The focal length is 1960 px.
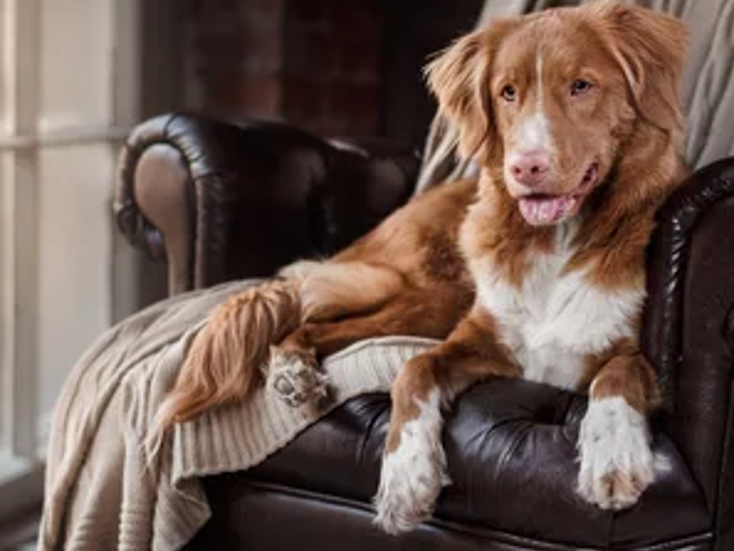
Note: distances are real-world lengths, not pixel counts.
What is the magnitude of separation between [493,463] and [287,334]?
398 mm

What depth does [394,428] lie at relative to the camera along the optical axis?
2355 millimetres

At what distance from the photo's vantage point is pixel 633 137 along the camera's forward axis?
2.41 m

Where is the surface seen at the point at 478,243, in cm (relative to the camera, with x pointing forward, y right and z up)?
(252, 14, 4)

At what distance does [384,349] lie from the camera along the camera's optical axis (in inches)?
99.4

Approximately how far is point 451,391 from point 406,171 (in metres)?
0.93

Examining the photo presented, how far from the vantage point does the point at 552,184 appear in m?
2.32

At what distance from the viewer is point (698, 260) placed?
2281mm

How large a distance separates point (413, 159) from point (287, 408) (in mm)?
913

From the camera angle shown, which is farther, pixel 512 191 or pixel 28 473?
pixel 28 473

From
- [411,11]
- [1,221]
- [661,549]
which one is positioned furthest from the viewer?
[411,11]

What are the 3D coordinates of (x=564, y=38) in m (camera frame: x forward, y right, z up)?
(2.42, 0.24, 0.29)

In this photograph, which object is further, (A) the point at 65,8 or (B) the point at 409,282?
(A) the point at 65,8

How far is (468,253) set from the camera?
100 inches

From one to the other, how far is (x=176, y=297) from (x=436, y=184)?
20.3 inches

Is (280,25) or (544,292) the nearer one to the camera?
(544,292)

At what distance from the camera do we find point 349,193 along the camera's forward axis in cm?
316

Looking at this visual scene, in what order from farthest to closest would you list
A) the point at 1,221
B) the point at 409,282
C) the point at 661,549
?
the point at 1,221
the point at 409,282
the point at 661,549

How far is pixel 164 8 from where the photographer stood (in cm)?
437

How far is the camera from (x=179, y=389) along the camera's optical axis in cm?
252

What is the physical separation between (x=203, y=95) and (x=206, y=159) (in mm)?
1538

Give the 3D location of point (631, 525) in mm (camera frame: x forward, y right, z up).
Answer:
(2227, 301, -285)

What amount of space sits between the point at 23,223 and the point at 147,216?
864 mm
